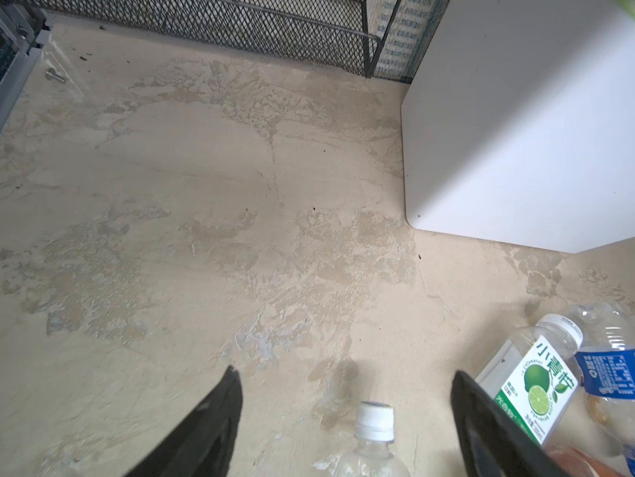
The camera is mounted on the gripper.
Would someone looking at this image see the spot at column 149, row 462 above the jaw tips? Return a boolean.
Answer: false
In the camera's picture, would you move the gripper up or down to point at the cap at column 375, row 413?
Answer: down
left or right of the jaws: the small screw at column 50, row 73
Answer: left
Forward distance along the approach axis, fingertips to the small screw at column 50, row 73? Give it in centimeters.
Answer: 27.5 cm
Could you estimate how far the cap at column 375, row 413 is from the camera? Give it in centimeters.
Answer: 21.0 cm
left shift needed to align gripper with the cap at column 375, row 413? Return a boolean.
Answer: false
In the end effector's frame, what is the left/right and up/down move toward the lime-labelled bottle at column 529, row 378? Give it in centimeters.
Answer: 17.7 cm to the right, then 14.4 cm down
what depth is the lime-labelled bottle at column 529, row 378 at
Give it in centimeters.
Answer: 25.4 cm
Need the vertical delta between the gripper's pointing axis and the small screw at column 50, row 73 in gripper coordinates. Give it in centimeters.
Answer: 10.1 cm up
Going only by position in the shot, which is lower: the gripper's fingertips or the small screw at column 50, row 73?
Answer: the gripper's fingertips
